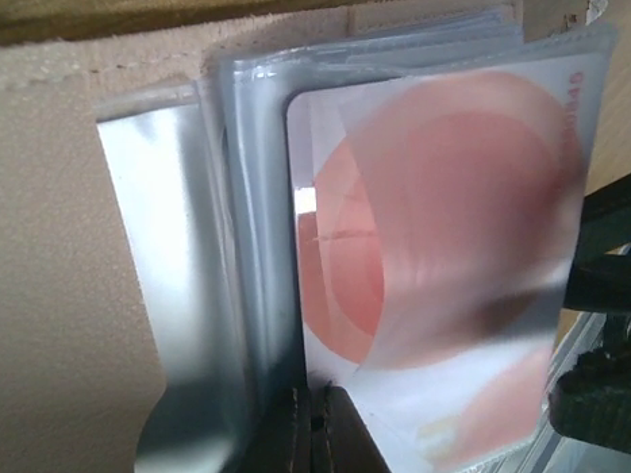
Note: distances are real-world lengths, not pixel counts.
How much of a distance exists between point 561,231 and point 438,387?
3.8cm

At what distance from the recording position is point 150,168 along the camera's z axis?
65mm

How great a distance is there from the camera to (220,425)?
8.4 centimetres

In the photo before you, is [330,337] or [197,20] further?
[330,337]

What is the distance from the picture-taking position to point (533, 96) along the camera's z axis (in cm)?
8.4

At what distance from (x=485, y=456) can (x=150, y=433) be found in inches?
3.15

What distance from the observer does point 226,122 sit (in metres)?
0.070

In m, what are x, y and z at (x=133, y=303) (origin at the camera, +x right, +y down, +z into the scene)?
(-0.024, 0.009, 0.068)

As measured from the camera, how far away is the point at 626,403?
81 mm

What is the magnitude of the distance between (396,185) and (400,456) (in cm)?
6.0

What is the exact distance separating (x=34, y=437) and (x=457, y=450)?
3.39 inches

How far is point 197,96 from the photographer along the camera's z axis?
0.066m

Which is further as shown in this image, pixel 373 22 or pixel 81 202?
pixel 373 22

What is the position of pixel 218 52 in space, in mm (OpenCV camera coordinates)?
(-13, -24, 68)

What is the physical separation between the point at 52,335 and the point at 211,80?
3.7 cm

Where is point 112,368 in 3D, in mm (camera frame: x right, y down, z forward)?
(-26, 17, 68)

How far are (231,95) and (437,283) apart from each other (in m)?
0.048

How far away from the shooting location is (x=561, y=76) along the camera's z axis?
0.084m

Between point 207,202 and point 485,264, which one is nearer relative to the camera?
point 207,202

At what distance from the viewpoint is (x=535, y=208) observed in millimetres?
94

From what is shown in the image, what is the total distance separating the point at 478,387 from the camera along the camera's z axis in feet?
0.357
